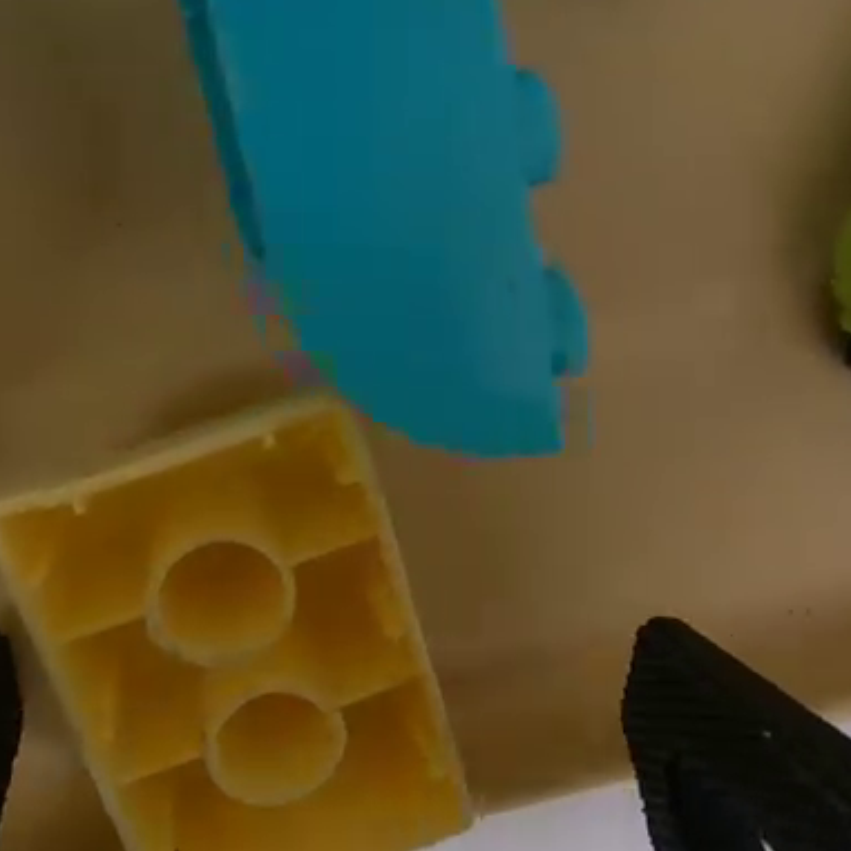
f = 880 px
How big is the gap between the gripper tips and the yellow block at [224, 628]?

1.9 centimetres

